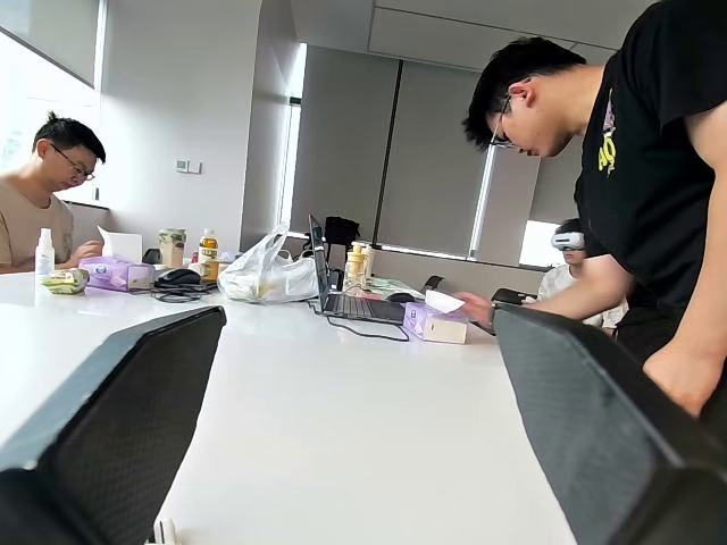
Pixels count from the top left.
<question>How far does point (x=670, y=189) lie from the point of view of this shot? (Unit: centimeters)</question>
<answer>55.4</answer>
<question>how far away is point (x=553, y=491) from the camera in this shot
(Unit: centimeters)</question>
<answer>7.2</answer>
<question>Measure how far point (x=130, y=444) and point (x=612, y=259) are from each other. (Unit: centimeters)</question>
<answer>92.3</answer>
<question>Measure the straight-line distance from point (x=553, y=491) to point (x=532, y=414). (Unit: centimeters)</question>
<answer>1.5</answer>
<question>Estimate depth: point (x=612, y=259). (Unit: centimeters)</question>
<answer>76.0</answer>
<question>Determine the distance from point (x=670, y=189) to point (x=658, y=67). (Unit: centimeters)</question>
<answer>19.1</answer>
<question>How far from the camera would you say point (x=398, y=442) is? (Unit: centimeters)</question>
<answer>32.6</answer>
<question>Tell me how far into the scene point (x=532, y=414) sits, measured from the camera. (Unit: centimeters)</question>
<answer>7.9</answer>
